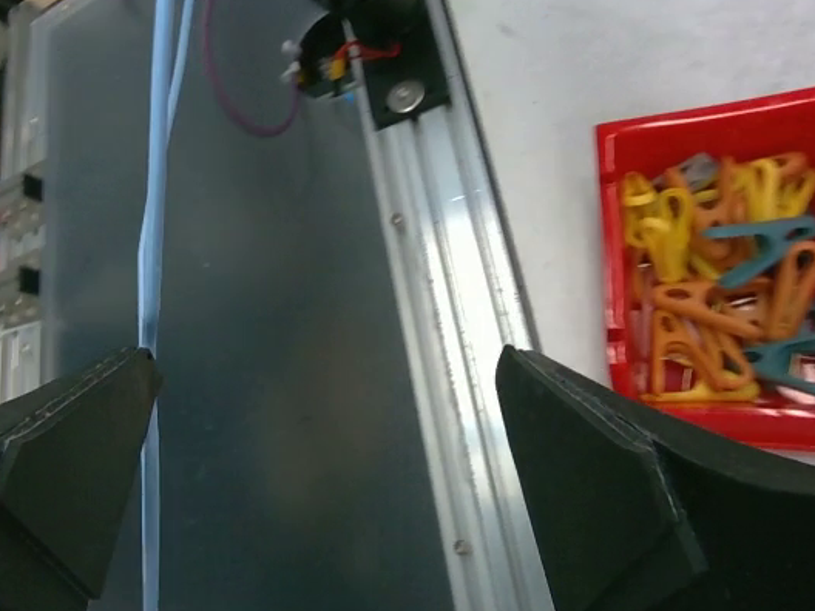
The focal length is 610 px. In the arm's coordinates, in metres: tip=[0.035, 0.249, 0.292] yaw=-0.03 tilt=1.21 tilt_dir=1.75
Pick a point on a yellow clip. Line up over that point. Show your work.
Yellow clip: pixel (797, 192)
Where the gripper would land: (535, 411)
Offset right in the image ≈ 0.158 m
Offset up in the image ≈ 0.115 m
Image right, in the arm's axes = (cos(yaw), sin(yaw)) = (cos(-0.03), sin(-0.03)) = (1.000, -0.030)
Image up, in the arm's axes = (-sin(yaw), cos(yaw)) = (0.030, 1.000)
Move = offset right × image right + offset up × image up = 0.158 × (1.000, -0.030) + 0.115 × (0.030, 1.000) = (0.161, 0.110) m
New position = tip + move = (0.035, 0.249) + (0.161, 0.110) = (0.196, 0.359) m
Distance to move = √(0.161² + 0.110²) = 0.195 m
Already lined up (within 0.02 m)? 0.195 ≥ 0.02, so no
